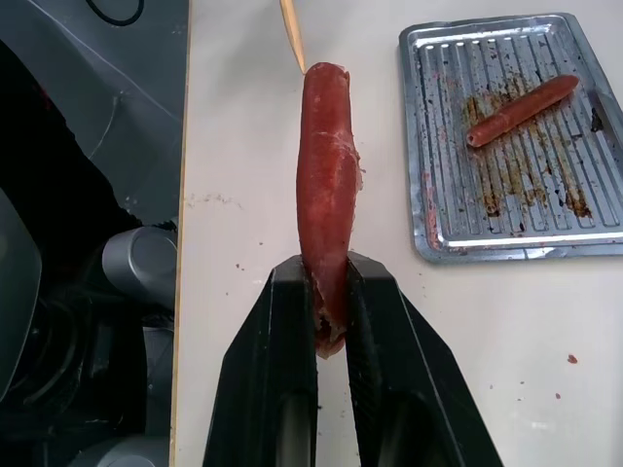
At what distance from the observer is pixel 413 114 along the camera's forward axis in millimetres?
281

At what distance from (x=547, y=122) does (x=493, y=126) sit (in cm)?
4.2

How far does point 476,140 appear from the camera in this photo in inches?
9.91

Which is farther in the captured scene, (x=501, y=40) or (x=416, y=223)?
(x=501, y=40)

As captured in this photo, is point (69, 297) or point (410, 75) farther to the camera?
point (69, 297)

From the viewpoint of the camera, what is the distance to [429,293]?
22.9 centimetres

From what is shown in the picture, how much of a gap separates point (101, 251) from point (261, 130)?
0.800 ft

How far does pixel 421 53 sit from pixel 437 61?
0.64 inches

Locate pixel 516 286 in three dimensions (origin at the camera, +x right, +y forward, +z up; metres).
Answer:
(0.122, 0.220, -0.030)

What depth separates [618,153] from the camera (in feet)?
0.77

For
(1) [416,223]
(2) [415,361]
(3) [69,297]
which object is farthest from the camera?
(3) [69,297]

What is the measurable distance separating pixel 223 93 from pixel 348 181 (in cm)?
28.8

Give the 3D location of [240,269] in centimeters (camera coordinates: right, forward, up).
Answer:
(-4.4, 25.9, -2.4)

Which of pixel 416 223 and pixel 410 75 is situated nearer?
pixel 416 223

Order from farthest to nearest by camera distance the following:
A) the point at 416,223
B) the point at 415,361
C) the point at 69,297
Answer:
the point at 69,297, the point at 416,223, the point at 415,361

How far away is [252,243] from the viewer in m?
0.27

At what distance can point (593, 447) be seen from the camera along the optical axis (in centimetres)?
18.0

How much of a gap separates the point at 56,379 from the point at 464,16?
1.497ft

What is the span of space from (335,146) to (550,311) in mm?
180

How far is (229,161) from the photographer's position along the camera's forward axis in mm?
306

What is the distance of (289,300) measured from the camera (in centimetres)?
7.3

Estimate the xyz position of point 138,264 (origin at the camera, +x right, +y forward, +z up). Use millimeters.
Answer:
(-178, 408, -32)

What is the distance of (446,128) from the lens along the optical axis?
0.27 meters
